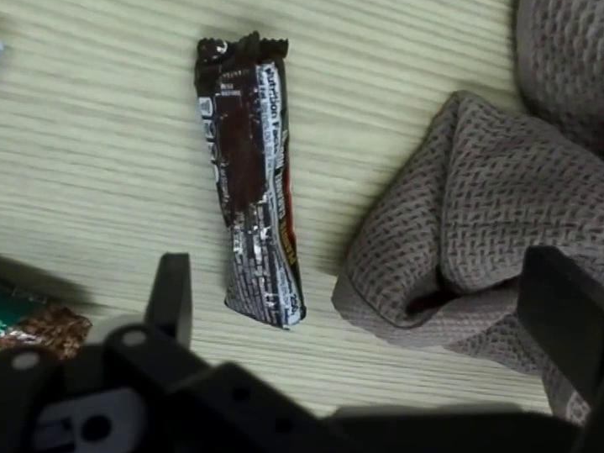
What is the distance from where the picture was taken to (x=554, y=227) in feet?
0.73

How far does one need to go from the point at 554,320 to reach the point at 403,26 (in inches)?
5.58

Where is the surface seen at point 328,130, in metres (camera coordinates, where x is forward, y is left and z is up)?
(0.260, -0.011, 0.041)

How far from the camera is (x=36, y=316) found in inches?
9.66

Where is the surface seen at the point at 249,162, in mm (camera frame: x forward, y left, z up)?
(230, 20, 24)

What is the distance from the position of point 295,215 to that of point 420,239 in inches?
2.14

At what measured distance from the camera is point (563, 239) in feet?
0.73

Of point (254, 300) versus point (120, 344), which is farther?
point (254, 300)

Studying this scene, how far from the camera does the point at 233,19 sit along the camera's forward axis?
0.23m

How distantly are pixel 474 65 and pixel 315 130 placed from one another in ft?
0.23

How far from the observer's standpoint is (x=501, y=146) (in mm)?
247

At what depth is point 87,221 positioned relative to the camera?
0.25 meters

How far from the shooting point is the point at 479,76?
0.26m

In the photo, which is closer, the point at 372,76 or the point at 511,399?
the point at 372,76

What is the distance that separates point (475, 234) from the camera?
24.7 cm

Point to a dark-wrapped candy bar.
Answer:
(252, 177)

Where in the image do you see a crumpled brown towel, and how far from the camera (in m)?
[547,195], 0.229 m

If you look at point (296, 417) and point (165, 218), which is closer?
point (296, 417)

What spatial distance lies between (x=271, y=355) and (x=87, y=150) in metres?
0.14
